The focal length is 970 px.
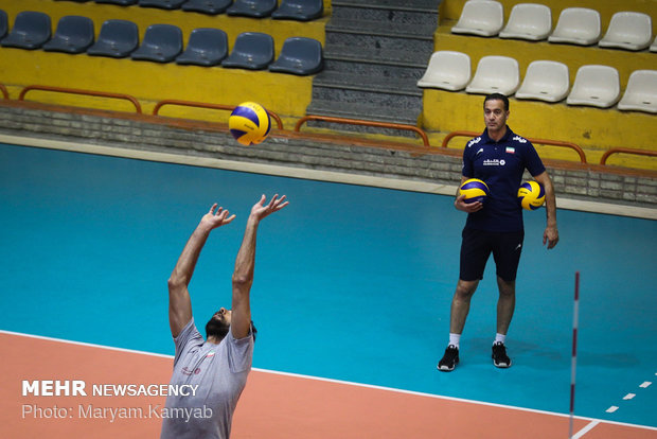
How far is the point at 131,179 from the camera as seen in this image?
15.7 m

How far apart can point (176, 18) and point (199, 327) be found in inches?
477

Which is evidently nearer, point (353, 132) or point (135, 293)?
point (135, 293)

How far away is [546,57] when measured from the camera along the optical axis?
59.7 feet

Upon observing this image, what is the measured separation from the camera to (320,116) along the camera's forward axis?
18.0m

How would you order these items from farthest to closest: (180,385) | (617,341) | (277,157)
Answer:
(277,157) > (617,341) > (180,385)

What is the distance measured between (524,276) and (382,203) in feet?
12.0

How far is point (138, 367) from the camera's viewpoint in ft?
28.2

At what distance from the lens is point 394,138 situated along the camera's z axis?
17.8 meters

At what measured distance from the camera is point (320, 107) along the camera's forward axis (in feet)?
61.0

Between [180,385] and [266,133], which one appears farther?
[266,133]

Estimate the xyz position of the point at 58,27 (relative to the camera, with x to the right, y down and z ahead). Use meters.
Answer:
(-5.75, -4.10, 20.75)

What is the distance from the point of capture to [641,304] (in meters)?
11.0

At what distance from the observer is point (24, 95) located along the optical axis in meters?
20.3

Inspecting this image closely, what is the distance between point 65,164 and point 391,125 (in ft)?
18.5

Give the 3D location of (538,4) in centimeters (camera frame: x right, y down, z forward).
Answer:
(402, -411, 1861)

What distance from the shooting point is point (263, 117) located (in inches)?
352

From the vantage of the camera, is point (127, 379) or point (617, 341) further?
point (617, 341)

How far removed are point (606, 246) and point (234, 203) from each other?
5351 millimetres

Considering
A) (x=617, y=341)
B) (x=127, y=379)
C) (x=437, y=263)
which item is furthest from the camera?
(x=437, y=263)

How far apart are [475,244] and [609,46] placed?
10.0 m

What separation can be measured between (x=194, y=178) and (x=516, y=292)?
262 inches

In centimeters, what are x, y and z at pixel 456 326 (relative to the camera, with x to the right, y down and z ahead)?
(120, 100, 911)
